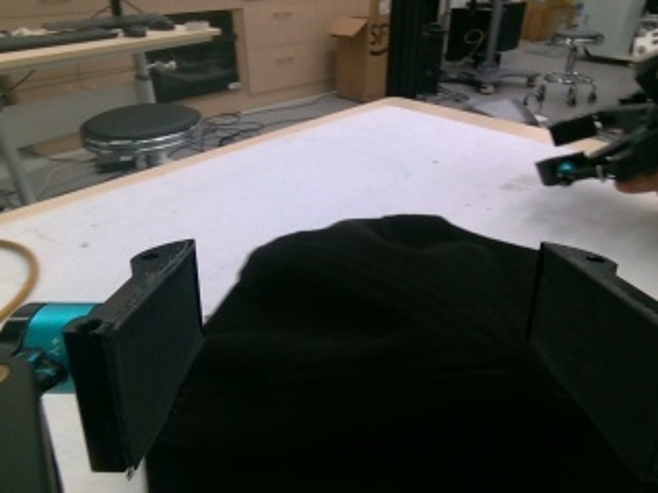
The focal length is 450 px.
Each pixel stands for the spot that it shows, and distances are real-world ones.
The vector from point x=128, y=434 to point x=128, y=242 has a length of 13.3 inches.
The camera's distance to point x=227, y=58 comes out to 110.5 inches.
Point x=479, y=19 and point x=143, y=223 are 159.7 inches apart.
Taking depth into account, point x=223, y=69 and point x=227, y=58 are 2.7 inches apart.
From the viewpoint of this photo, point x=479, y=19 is 146.0 inches away.
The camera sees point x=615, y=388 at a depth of 3.0 inches.
